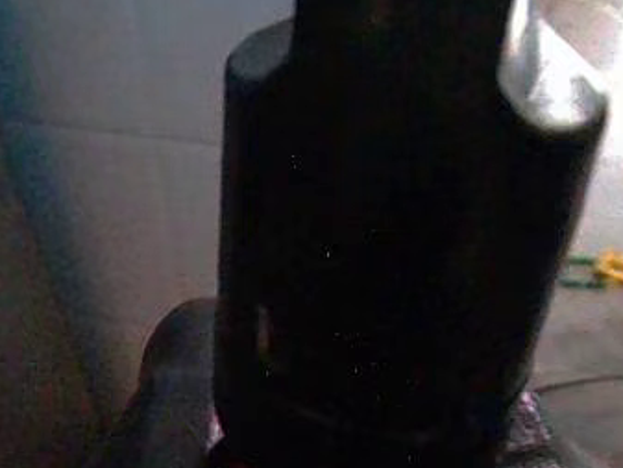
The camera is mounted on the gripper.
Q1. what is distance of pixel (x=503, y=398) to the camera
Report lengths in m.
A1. 0.062 m

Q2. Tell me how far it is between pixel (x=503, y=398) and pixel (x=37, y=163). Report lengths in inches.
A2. 25.9 in

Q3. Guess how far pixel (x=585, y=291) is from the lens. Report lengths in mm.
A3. 1177 mm

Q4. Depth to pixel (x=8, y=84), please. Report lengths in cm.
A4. 61.4 cm

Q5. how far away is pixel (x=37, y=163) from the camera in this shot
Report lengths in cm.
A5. 66.2 cm

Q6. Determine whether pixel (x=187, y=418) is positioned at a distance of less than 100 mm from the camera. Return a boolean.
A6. true

